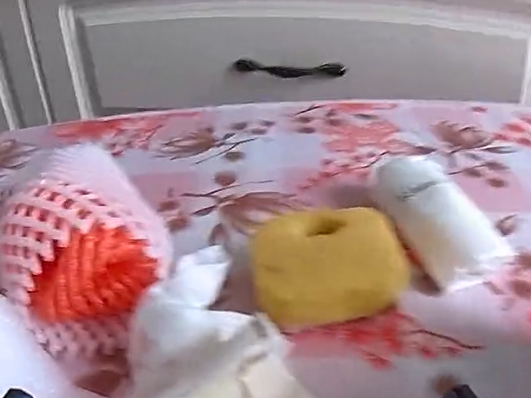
The yellow sponge at <324, 266>: how wide? Reply in plain English.
=> Around 7.0 centimetres, I'd say.
The yellow sponge at <324, 266> is how far from the camera? Reply in plain English.
=> About 21.8 centimetres from the camera.
